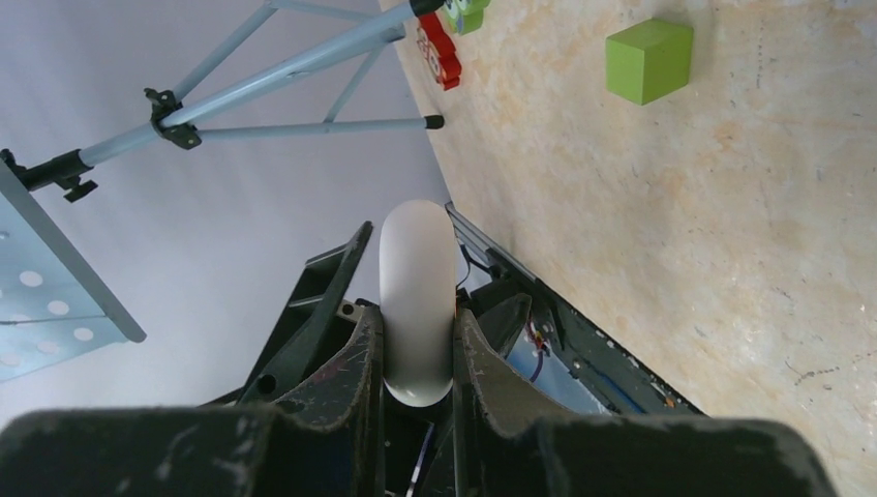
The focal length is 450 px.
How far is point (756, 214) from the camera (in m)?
0.196
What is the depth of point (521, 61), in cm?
33.4
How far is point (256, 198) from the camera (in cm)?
75.4
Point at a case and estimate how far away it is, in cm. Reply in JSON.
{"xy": [417, 295], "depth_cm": 13.2}
